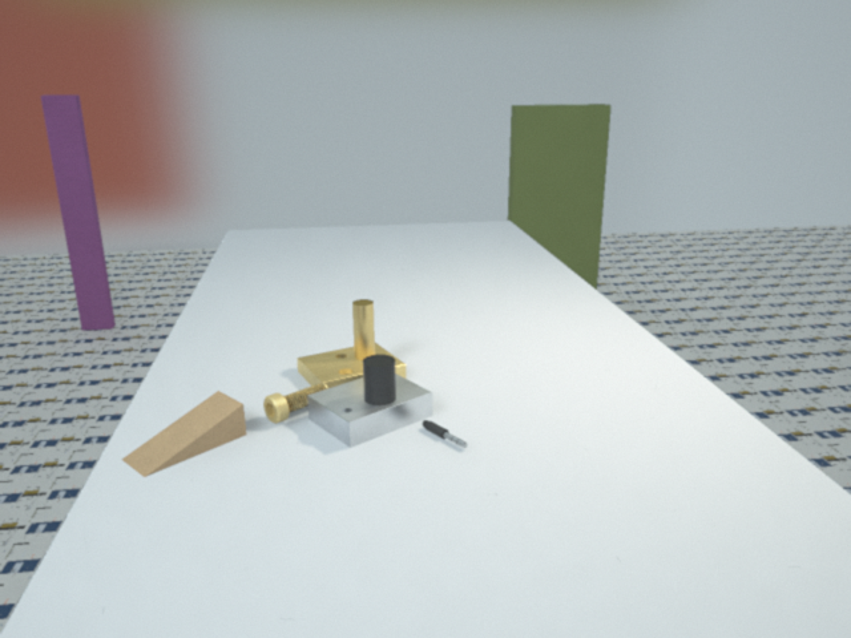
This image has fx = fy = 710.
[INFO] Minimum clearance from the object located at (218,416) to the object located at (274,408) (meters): 0.032 m
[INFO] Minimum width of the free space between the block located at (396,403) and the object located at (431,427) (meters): 0.014 m
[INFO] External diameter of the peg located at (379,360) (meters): 0.034 m
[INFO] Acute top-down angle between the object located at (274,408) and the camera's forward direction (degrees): 47 deg
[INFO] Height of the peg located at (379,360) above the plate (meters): 0.043 m
